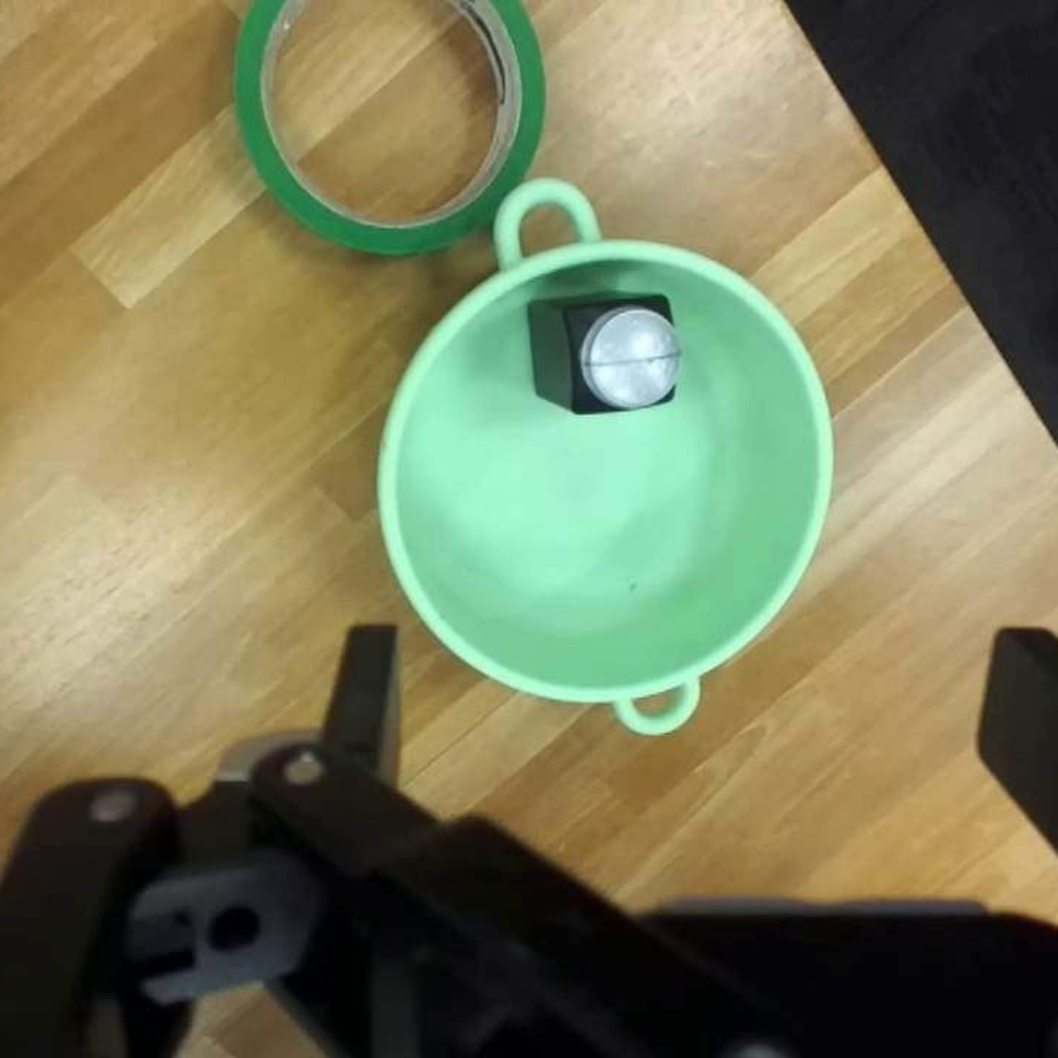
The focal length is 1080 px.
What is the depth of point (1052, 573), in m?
0.457
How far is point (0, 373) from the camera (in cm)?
36.4
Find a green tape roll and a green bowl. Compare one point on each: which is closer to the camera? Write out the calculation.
Green tape roll: pixel (429, 232), depth: about 35.3 cm
Green bowl: pixel (598, 534), depth: about 41.6 cm
Compare the depths: 35.3 < 41.6
Closer to the camera: green tape roll
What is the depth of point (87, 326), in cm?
36.4
